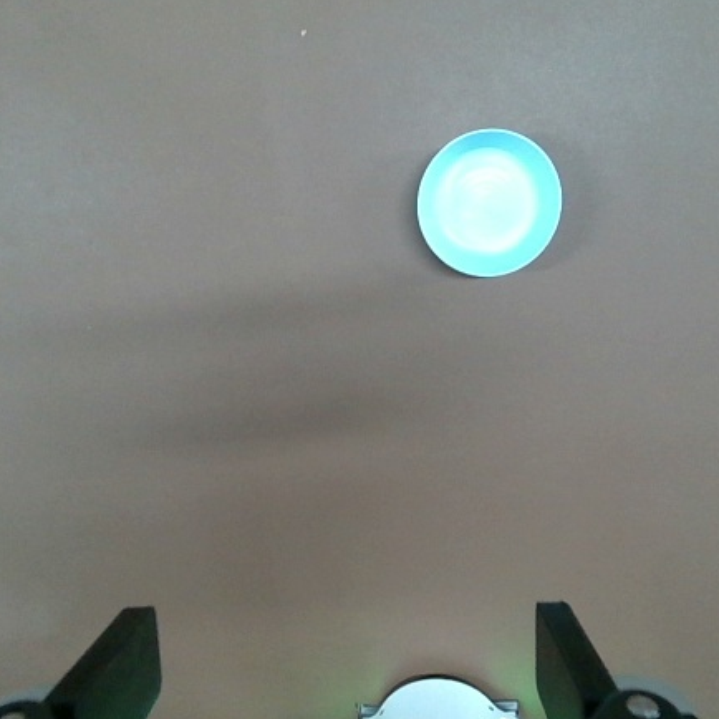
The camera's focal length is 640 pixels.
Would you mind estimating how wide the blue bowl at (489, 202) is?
5 inches
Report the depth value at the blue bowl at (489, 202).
22 inches
